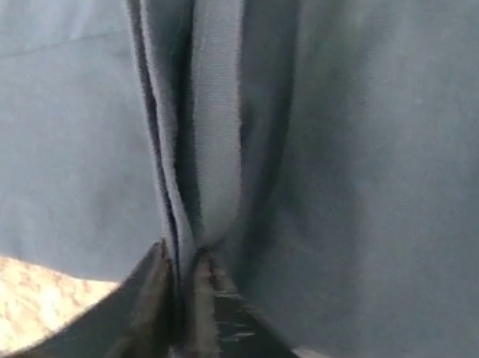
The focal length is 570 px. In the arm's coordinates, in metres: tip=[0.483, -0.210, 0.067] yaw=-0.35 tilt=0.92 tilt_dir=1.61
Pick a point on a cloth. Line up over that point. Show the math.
Cloth: pixel (452, 47)
Where the gripper would land: (241, 242)
Offset right in the picture ≈ 0.060 m
Offset up in the picture ≈ 0.059 m
Picture right, in the arm's axes = (cos(yaw), sin(yaw)) = (cos(-0.35), sin(-0.35)) = (0.939, -0.343)
Picture up, in the arm's axes = (-sin(yaw), cos(yaw)) = (0.343, 0.939)
Move = offset right × picture right + offset up × picture up = 0.060 × (0.939, -0.343) + 0.059 × (0.343, 0.939) = (0.077, 0.035) m
Goal = tip + move = (0.483, -0.210) + (0.077, 0.035) = (0.560, -0.175) m
Length of the move = √(0.077² + 0.035²) = 0.085 m
Lined up before moving (within 0.02 m)? 0.085 ≥ 0.02, so no
